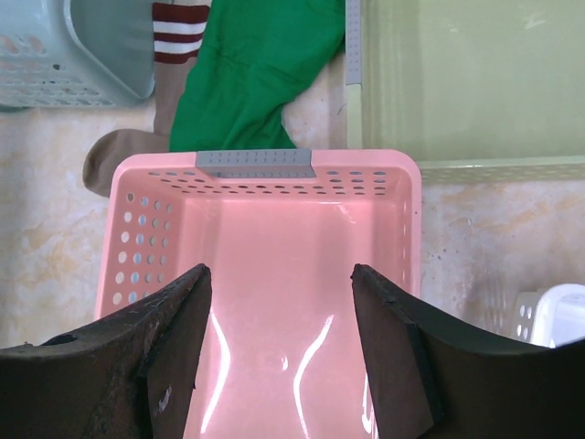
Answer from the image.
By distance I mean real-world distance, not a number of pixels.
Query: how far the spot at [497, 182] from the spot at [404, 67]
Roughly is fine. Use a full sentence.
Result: Going straight from the spot at [497, 182] to the spot at [404, 67] covers 0.13m.
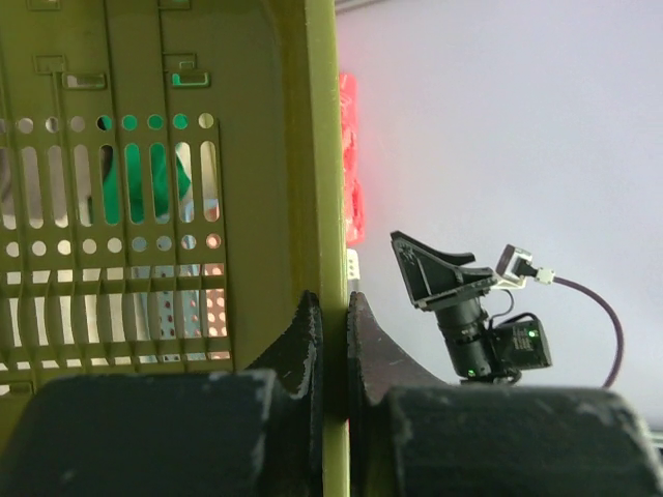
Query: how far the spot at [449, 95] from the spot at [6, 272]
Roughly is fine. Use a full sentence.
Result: Going straight from the spot at [449, 95] to the spot at [6, 272] covers 0.87m.
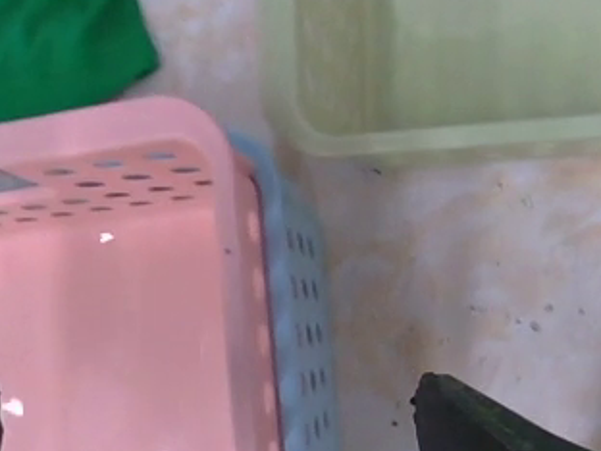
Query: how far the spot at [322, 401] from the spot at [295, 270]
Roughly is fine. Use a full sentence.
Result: Going straight from the spot at [322, 401] to the spot at [295, 270] covers 0.06m.
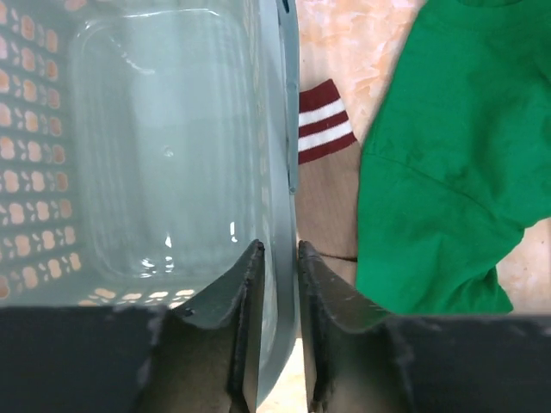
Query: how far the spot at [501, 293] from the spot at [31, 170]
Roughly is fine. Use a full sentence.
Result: Going straight from the spot at [501, 293] to the spot at [31, 170] covers 0.39m.
